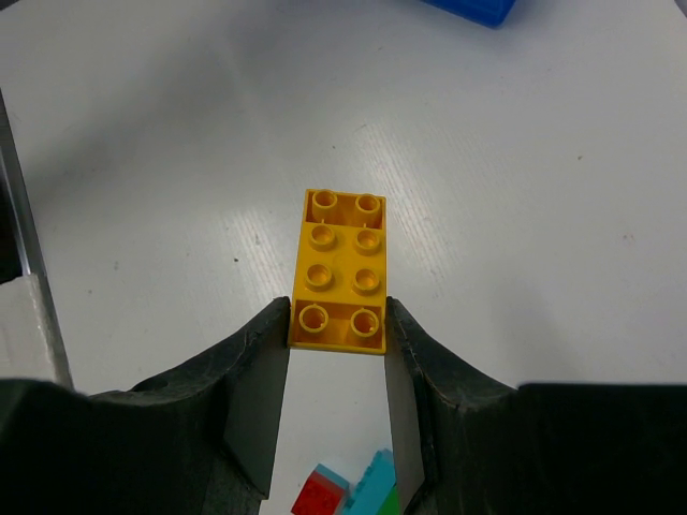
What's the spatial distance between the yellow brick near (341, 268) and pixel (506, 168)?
11.9 inches.
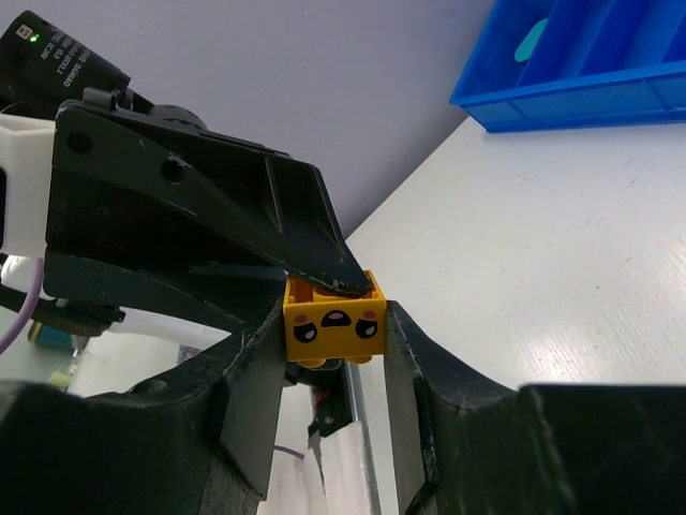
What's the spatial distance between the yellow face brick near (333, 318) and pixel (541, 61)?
21.2 inches.
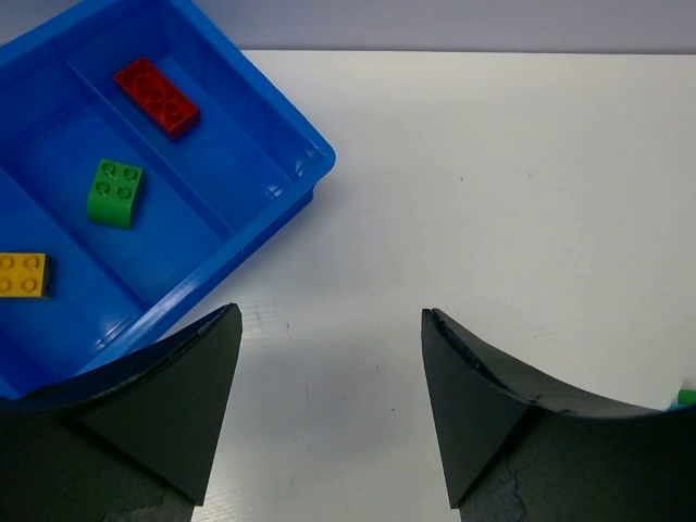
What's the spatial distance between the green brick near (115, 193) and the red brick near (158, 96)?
3.6 inches.
